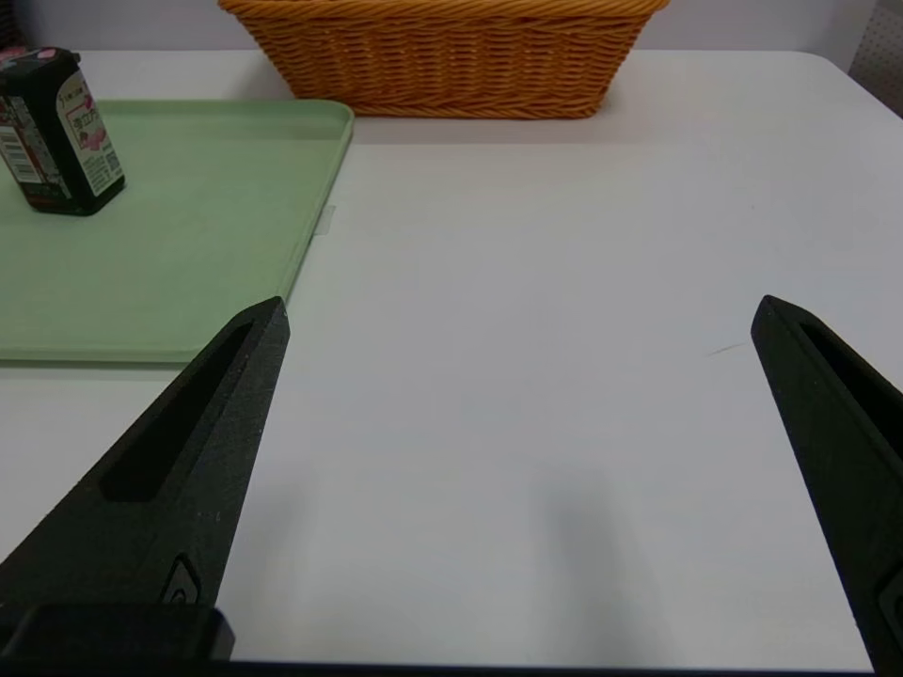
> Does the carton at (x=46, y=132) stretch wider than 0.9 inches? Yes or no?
Yes
